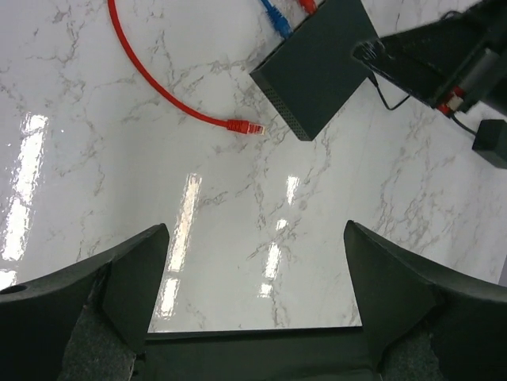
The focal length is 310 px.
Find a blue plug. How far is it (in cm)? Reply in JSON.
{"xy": [280, 23], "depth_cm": 32.6}
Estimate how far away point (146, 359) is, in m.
0.328
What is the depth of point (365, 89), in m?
0.415
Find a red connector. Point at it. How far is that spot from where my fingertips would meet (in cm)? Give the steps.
Where the fingertips would meet: pixel (254, 230), depth ≈ 14.9 cm
Red connector: pixel (240, 126), depth ≈ 33.1 cm
Forward = object depth − fingertip depth = 33.1 − 14.9 = 18.2 cm
Right of the fingertips ≈ -1.7 cm
Down from the fingertips ≈ -8.8 cm
Total distance = √(forward² + right² + down²) = √(18.2² + (-1.7)² + (-8.8)²) = 20.3 cm
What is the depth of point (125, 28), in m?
0.273
